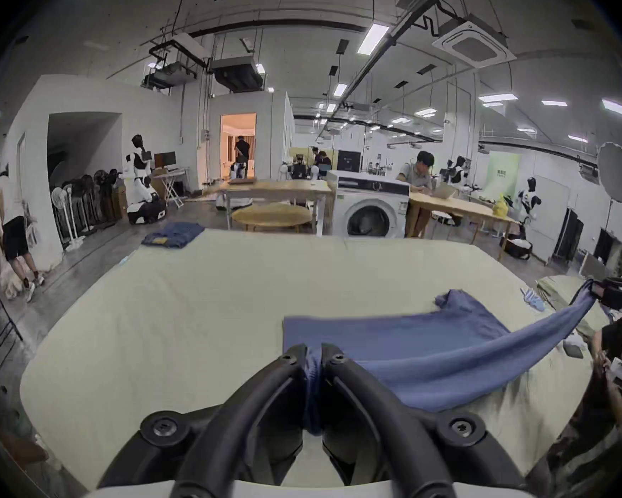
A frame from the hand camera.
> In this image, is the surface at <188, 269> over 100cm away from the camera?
nope
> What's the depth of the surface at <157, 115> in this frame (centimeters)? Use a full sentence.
The camera is separated from the surface at <157, 115> by 345.6cm.
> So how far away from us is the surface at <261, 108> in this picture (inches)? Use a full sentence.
Along the camera's viewing axis, the surface at <261, 108> is 196.1in out.
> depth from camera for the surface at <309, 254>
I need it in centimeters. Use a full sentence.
The range from the camera to the surface at <309, 254> is 81.4cm.
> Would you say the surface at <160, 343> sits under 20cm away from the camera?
nope
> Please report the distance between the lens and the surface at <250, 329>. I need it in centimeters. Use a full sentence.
From where the picture was taken, the surface at <250, 329> is about 42.8cm away.
